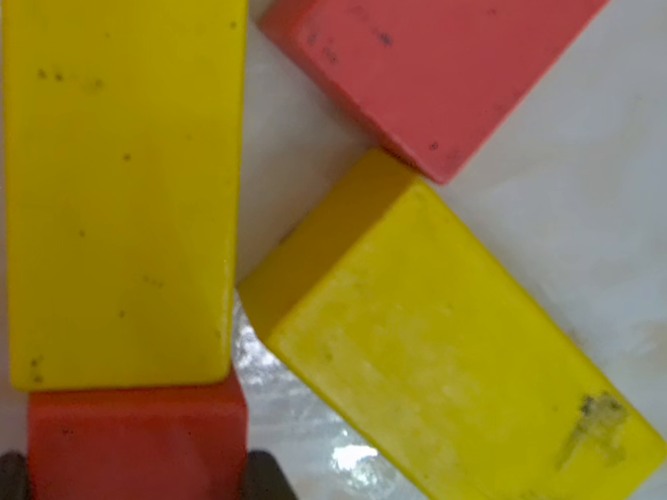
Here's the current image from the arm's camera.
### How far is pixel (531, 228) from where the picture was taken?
Roughly 12.2 cm

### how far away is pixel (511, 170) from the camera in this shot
Roughly 11.6 cm

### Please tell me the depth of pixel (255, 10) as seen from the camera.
Roughly 9.2 cm

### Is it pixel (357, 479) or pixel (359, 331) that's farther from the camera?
Pixel (357, 479)

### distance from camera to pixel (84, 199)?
Roughly 7.8 cm

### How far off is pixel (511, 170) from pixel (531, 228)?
Roughly 1.0 cm

